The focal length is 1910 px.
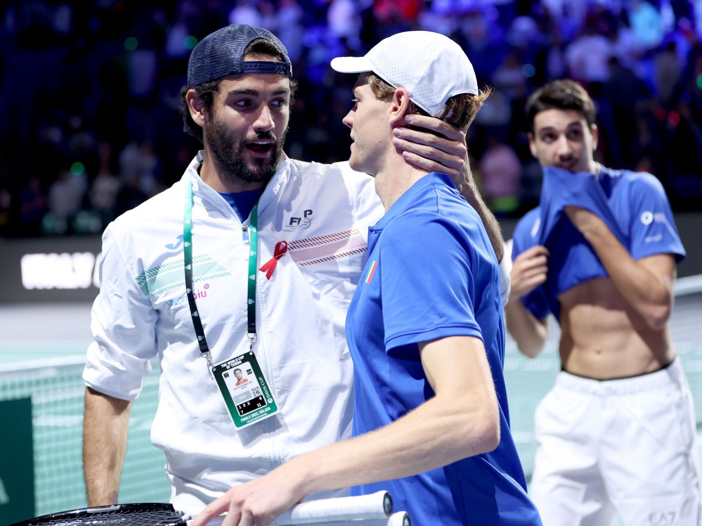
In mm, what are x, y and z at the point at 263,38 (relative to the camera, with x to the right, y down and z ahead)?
(-269, -689, 5843)

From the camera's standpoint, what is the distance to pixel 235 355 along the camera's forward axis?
5.50 m

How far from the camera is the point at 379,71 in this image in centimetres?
425

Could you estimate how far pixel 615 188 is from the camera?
8.41 meters

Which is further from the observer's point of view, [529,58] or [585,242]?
[529,58]

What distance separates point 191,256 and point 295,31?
1162 inches

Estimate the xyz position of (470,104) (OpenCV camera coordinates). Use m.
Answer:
(0.27, -0.36, 4.37)

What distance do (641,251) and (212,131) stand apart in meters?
2.84

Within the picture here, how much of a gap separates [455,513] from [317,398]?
63.6 inches

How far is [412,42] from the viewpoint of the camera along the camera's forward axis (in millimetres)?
4233

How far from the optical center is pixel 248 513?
3.20m

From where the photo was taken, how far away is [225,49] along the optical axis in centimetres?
580

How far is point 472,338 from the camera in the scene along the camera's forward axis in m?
3.48

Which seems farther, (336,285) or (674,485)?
(674,485)

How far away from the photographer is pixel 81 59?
119 feet

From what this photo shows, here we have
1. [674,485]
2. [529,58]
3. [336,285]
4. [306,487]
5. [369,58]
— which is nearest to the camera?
[306,487]

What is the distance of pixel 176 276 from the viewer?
222 inches

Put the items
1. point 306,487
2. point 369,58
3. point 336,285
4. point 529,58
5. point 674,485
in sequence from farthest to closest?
point 529,58 > point 674,485 > point 336,285 > point 369,58 > point 306,487

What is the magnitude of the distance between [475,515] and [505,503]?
8 centimetres

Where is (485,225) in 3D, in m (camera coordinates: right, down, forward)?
(0.38, -0.11, 5.42)

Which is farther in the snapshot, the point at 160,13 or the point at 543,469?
the point at 160,13

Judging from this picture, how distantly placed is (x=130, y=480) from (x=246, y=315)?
6.13 meters

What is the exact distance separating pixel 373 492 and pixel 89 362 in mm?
1903
